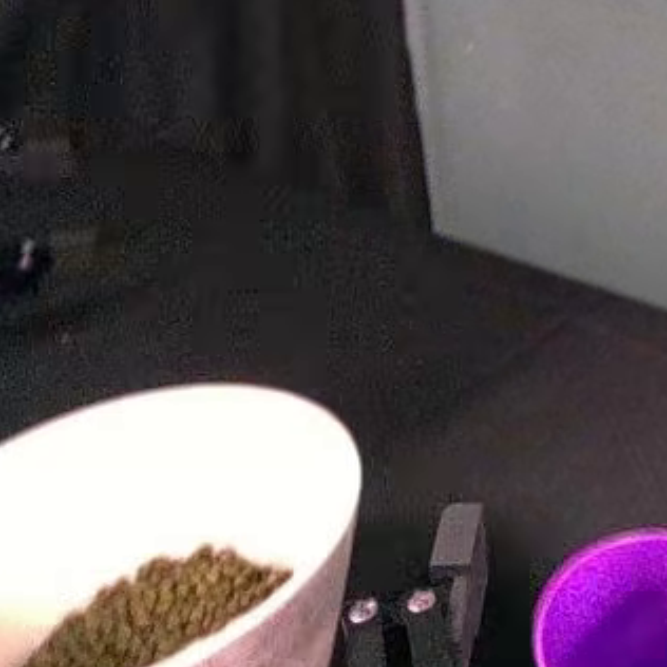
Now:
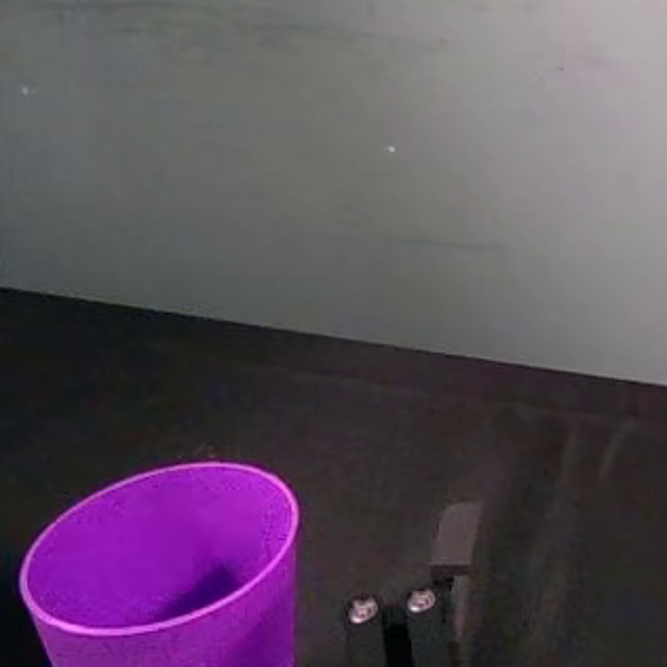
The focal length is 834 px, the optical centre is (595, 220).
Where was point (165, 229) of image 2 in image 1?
[575, 180]
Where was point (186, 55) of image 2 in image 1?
[609, 18]
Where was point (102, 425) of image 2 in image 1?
[540, 398]
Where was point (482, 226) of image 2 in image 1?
out of view
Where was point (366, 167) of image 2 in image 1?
out of view
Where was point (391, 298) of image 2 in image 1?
out of view
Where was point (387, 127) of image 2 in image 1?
out of view
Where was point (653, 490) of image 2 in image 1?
out of view
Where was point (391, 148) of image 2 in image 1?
out of view
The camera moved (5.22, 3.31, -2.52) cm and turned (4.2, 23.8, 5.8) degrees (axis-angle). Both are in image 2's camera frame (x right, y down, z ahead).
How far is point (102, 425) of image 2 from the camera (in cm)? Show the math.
Match in image 1: (540, 398)
Lens distortion: small
With the camera's turn undone = (540, 398) rotated by (-4.2, -23.8, -5.8) degrees = (181, 515)
Shift in y = 515 - 425 = 90 px
Pixels from centre = 515 - 220 = 295 px
Depth = (focal length * move down - pixels from centre * move ahead) / shift = (834 * 3.31 - 295 * (-2.52)) / 90 = (2760.54 - (-743.4)) / 90 = 3503.94 / 90 = 38.9 cm
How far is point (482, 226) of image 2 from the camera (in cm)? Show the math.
Match in image 1: out of view, so can't triangulate
Estimated depth: about 76.9 cm
